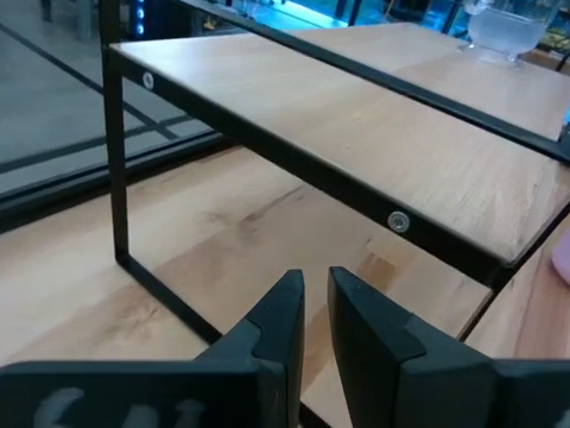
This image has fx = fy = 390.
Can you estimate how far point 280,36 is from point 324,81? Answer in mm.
78 mm.
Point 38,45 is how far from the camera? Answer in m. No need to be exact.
2.45 m.
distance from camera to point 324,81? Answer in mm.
208 mm.
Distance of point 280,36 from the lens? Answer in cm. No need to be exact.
13 cm.
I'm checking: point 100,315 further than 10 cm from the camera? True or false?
True.
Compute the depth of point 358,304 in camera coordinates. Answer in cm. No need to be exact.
8 cm.
